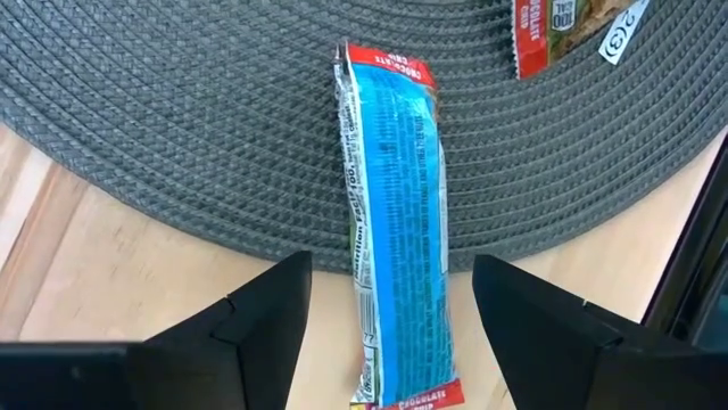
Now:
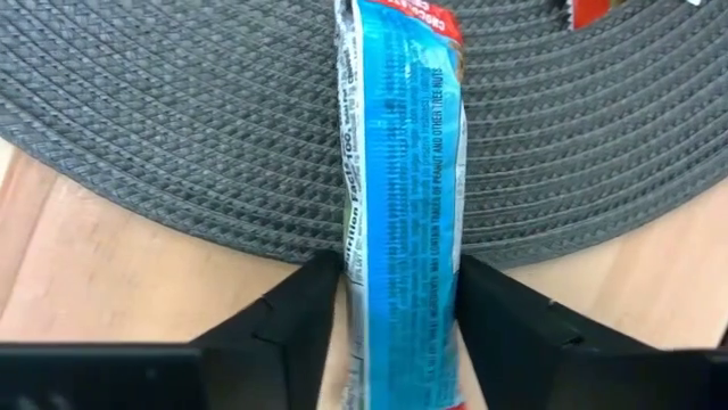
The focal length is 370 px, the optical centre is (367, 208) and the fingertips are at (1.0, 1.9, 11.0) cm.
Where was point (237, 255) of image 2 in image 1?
[240, 257]
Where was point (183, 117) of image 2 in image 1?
[199, 140]
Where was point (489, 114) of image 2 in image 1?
[452, 144]
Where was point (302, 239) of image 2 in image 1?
[296, 245]
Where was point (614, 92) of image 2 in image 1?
[552, 130]
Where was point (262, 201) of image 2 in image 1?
[263, 211]
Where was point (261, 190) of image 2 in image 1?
[263, 203]
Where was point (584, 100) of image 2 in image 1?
[528, 136]
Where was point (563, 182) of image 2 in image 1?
[512, 201]
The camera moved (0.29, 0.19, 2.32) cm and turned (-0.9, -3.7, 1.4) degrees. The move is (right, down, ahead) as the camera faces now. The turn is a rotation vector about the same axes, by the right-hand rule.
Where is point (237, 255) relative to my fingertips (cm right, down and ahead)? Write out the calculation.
Match in image 1: (240, 257)
Lens distortion: small
Without the rotation = (240, 257) rotated by (0.9, 3.7, -1.4) degrees = (268, 253)
Disparity in x = 268 - 237 = 31 px
Pixels from centre = 268 - 367 = -99 px
Depth = (focal length * move right - pixels from centre * move ahead) / disparity = (370 * 0.29 - (-99) * 2.32) / 31 = (107.3 - (-229.68)) / 31 = 336.98 / 31 = 10.9 cm
Right of the camera = (x - centre x) * depth / focal length = (237 - 367) * 10.9 / 370 = -3.8 cm
Down from the camera = (y - centre y) * depth / focal length = (255 - 208) * 10.9 / 370 = 1.4 cm
From the fingertips = (right, down, depth) - fingertips = (-3.8, 1.4, 10.9) - (1.0, 1.9, 11.0) = (-4.8, -0.5, -0.1) cm
Between the fingers? maybe
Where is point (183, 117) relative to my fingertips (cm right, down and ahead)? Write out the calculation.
Match in image 1: (199, 140)
Lens distortion: small
Without the rotation = (199, 140) rotated by (0.9, 3.7, -1.4) degrees = (225, 140)
Disparity in x = 225 - 183 = 42 px
Pixels from centre = 225 - 367 = -142 px
Depth = (focal length * move right - pixels from centre * move ahead) / disparity = (370 * 0.29 - (-142) * 2.32) / 42 = (107.3 - (-329.44)) / 42 = 436.74 / 42 = 10.4 cm
Right of the camera = (x - centre x) * depth / focal length = (183 - 367) * 10.4 / 370 = -5.2 cm
Down from the camera = (y - centre y) * depth / focal length = (117 - 208) * 10.4 / 370 = -2.6 cm
From the fingertips = (right, down, depth) - fingertips = (-5.2, -2.6, 10.4) - (1.0, 1.9, 11.0) = (-6.2, -4.5, -0.6) cm
Between the fingers? no
